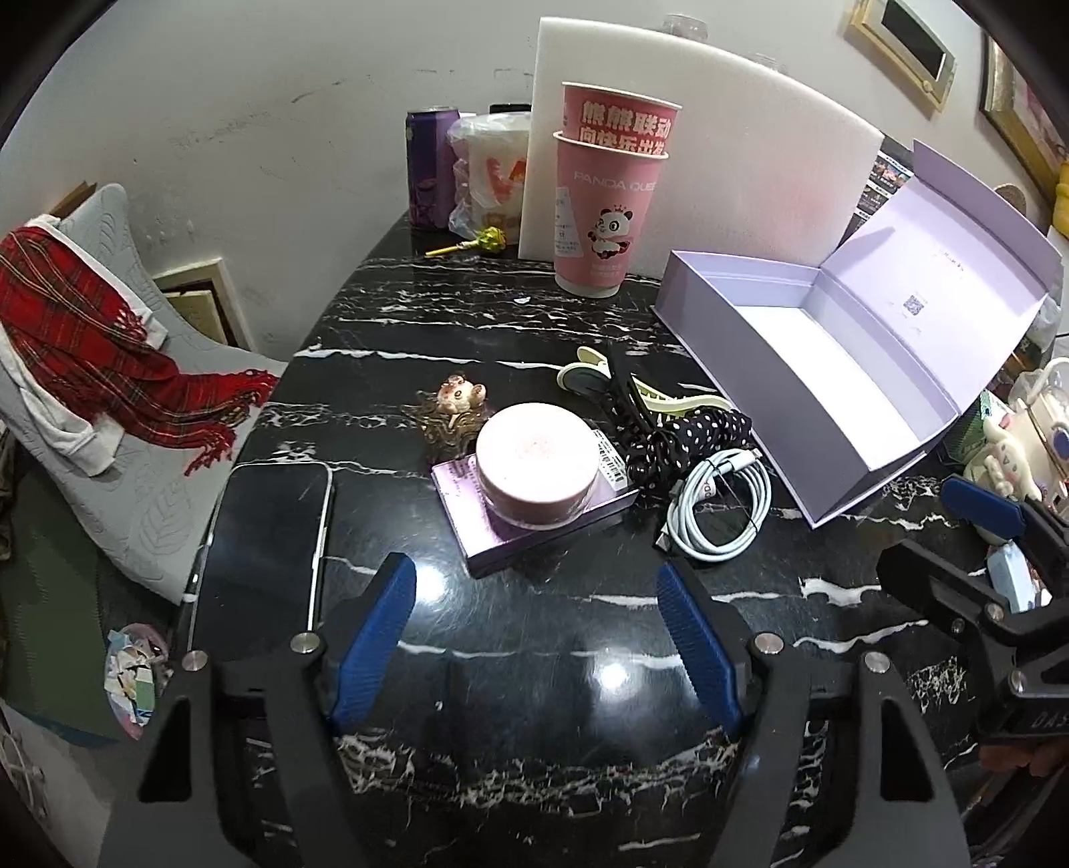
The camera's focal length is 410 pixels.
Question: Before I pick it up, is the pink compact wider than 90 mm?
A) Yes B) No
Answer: B

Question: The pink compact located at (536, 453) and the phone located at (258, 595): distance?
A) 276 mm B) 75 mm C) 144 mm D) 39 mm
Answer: C

